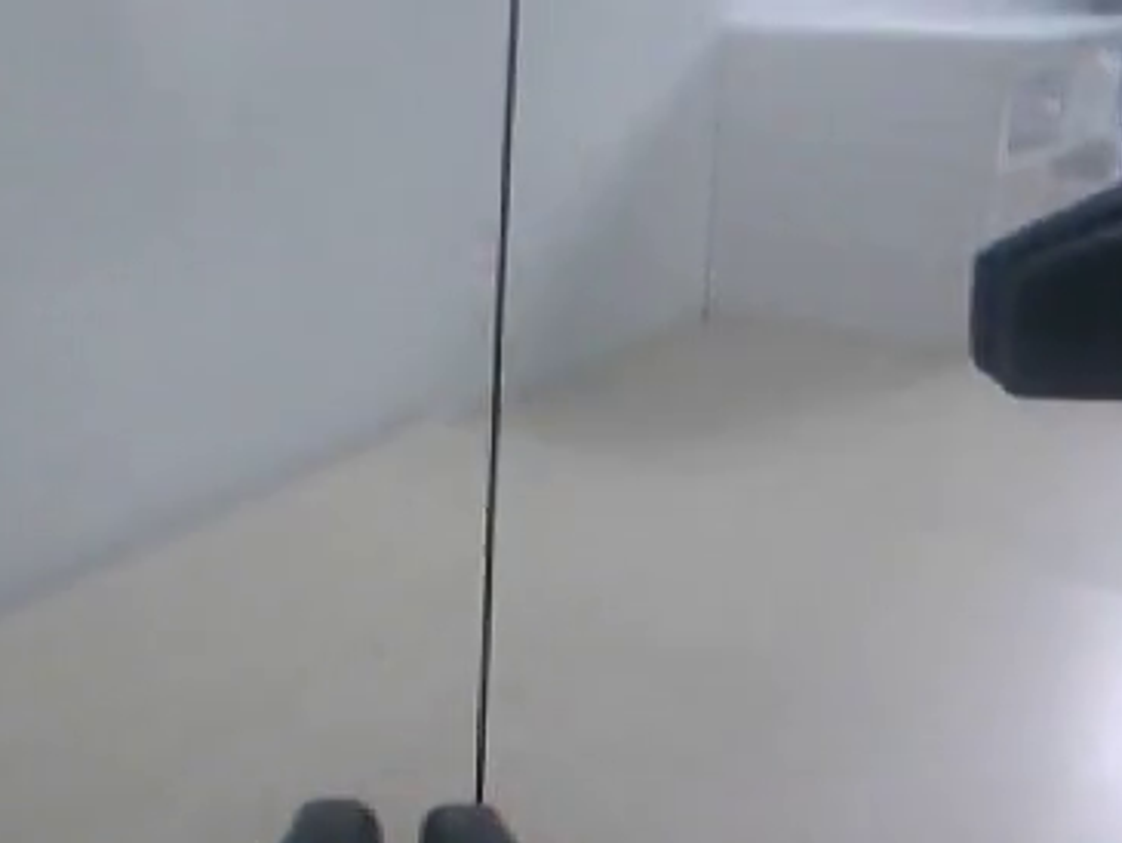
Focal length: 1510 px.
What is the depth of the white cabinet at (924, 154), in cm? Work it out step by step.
Physical size ≈ 22.8 cm
Edges: (913, 340), (932, 21)
Size in pixels = sqrt((932 - 913)^2 + (340 - 21)^2) = 320 px
Depth = focal length * physical size / size in pixels = 1510 * 22.8 / 320 = 107.6 cm
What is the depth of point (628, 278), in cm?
113.6
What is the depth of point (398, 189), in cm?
90.2
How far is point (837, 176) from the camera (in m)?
1.14
